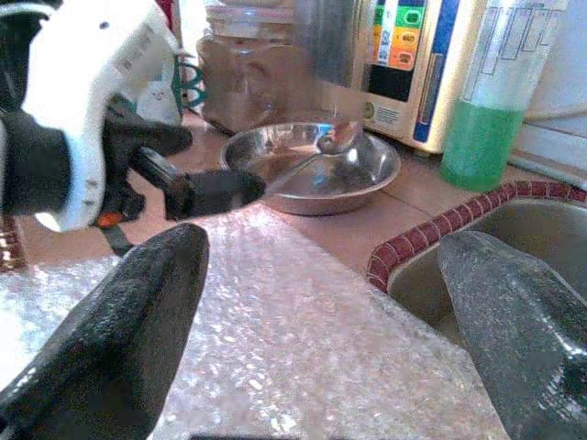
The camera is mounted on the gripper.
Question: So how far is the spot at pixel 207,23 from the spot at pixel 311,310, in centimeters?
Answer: 38.6 centimeters

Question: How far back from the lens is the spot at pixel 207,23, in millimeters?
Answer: 435 millimeters

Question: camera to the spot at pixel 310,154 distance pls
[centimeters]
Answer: 38.5 centimeters

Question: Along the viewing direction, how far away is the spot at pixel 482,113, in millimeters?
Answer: 339 millimeters

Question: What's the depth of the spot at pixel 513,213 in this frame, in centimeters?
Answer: 38.7 centimeters

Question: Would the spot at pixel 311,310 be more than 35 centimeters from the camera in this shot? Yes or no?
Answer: no

